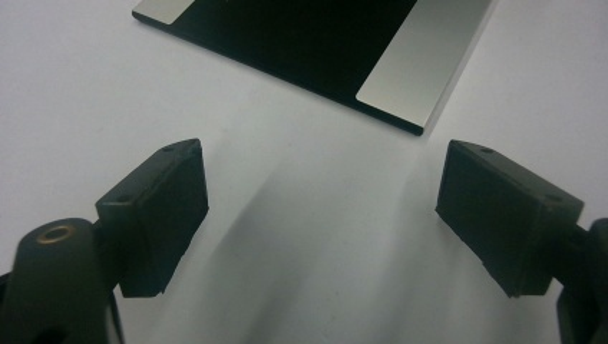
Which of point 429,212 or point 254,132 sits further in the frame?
point 254,132

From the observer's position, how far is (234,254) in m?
0.107

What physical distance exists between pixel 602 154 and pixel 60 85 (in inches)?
9.09

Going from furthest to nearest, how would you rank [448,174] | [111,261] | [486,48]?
[486,48] → [448,174] → [111,261]

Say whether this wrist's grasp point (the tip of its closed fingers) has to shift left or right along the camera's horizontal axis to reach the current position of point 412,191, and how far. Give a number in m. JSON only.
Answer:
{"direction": "right", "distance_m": 0.034}

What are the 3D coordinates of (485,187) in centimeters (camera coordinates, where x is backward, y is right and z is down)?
(-7.4, 4.3, 0.4)

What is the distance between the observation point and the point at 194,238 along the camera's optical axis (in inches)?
4.36

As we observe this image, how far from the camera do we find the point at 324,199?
0.367ft

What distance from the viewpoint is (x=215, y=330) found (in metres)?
0.097

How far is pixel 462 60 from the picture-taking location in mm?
133

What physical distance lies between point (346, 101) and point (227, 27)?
0.073 m

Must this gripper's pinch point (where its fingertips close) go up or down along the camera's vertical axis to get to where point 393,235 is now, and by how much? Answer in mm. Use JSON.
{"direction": "down", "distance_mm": 26}

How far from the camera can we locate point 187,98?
13.9cm

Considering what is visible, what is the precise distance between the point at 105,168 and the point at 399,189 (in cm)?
11.7

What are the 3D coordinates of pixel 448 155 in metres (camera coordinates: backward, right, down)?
(-0.089, 0.041, -0.005)

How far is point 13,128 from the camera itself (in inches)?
5.58

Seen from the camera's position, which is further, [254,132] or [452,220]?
[254,132]

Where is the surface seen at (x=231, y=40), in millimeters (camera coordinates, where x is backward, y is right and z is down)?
(-148, -35, -63)

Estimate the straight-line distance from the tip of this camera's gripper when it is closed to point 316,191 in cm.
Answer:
1.3

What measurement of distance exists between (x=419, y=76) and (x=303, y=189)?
0.069m

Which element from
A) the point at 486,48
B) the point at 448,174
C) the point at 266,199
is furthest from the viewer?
the point at 486,48

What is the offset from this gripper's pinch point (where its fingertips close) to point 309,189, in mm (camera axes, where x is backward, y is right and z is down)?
(-7, -3, 11)

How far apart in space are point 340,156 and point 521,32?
101 millimetres

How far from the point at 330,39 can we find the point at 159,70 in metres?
0.082

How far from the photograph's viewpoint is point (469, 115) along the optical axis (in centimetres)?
12.1

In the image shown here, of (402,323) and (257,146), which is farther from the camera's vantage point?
(257,146)

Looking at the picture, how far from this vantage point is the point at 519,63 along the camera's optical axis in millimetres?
129
